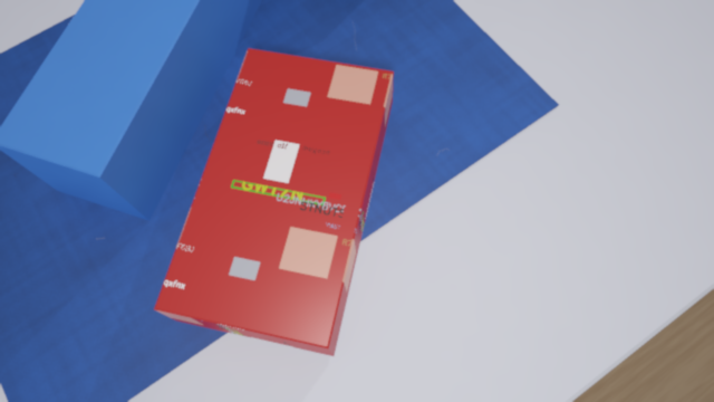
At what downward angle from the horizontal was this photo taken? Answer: About 68 degrees
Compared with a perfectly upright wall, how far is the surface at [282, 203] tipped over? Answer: About 90 degrees
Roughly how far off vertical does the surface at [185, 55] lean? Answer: About 0 degrees
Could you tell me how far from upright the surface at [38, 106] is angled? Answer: About 90 degrees
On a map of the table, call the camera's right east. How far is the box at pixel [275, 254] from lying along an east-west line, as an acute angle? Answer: About 77 degrees
